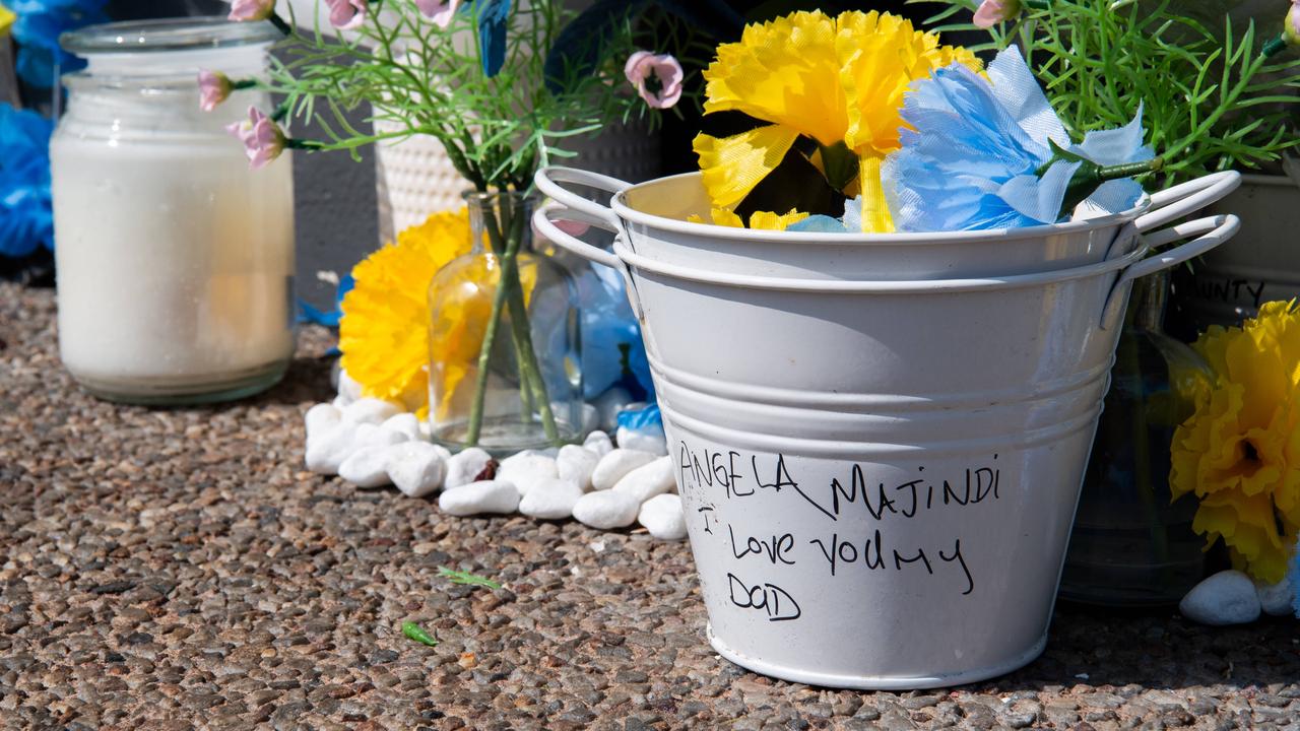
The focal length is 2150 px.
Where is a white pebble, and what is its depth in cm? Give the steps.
Pixel: (479, 499)
Endpoints: (439, 503), (518, 494)
Size in the image = √((518 − 439)² + (503 − 494)²) = 80 px
True size ≈ 2.5 cm
Depth = focal length × true size / size in the image = 2150 × 2.5 / 80 = 67.2 cm
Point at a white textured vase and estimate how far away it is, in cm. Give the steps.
Pixel: (442, 185)
Endpoints: (377, 185), (658, 146)
Size in the image = √((658 − 377)² + (185 − 146)²) = 284 px
True size ≈ 10.9 cm
Depth = focal length × true size / size in the image = 2150 × 10.9 / 284 = 82.5 cm
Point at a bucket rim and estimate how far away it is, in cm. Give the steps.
Pixel: (855, 239)
Endpoints: (609, 207), (1141, 215)
Size in the image = √((1141 − 609)² + (215 − 207)²) = 532 px
True size ≈ 13.1 cm
Depth = focal length × true size / size in the image = 2150 × 13.1 / 532 = 52.9 cm
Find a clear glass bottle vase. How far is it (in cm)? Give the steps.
Pixel: (1138, 471)
Endpoints: (1124, 604), (1161, 273)
Size in the image = √((1161 − 1124)² + (604 − 273)²) = 333 px
True size ≈ 9.4 cm
Depth = focal length × true size / size in the image = 2150 × 9.4 / 333 = 60.7 cm
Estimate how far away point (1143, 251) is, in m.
0.555
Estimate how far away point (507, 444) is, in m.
0.737
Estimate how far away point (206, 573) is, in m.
0.650
